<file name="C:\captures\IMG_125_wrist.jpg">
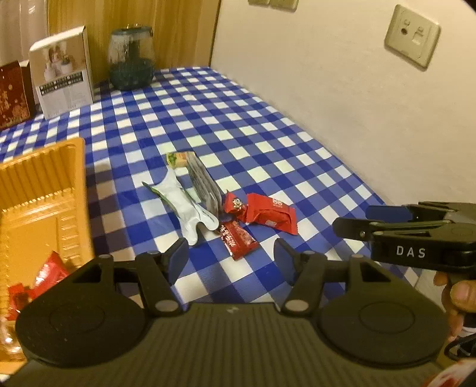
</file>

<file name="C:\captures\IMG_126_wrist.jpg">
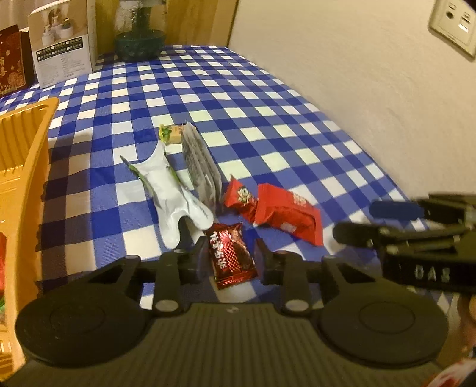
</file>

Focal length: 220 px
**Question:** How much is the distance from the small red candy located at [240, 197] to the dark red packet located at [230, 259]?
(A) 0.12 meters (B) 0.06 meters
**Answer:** (B) 0.06 meters

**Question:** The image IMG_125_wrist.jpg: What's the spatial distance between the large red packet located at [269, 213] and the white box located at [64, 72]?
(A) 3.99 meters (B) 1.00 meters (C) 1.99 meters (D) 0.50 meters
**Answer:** (D) 0.50 meters

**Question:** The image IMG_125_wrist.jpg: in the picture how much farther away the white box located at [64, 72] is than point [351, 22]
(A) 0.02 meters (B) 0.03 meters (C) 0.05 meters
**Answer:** (C) 0.05 meters

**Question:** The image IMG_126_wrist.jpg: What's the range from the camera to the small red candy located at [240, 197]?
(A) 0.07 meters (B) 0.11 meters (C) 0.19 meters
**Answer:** (C) 0.19 meters

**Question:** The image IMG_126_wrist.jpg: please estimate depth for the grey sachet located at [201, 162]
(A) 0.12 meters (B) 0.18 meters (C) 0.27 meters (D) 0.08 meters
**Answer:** (B) 0.18 meters

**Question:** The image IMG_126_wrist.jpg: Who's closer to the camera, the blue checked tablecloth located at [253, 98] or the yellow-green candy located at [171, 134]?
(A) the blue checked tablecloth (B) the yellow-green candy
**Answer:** (B) the yellow-green candy

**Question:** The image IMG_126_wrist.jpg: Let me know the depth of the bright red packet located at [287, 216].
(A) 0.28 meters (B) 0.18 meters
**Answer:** (B) 0.18 meters

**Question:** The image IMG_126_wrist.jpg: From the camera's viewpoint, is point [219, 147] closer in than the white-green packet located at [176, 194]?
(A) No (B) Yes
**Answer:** (A) No

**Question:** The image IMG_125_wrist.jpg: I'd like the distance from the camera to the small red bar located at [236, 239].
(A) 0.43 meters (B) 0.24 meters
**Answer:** (B) 0.24 meters

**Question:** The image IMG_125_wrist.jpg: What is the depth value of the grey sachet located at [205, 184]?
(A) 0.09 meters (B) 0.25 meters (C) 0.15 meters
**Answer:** (B) 0.25 meters

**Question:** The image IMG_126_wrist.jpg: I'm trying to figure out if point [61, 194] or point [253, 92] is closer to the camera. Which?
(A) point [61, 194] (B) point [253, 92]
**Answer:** (A) point [61, 194]

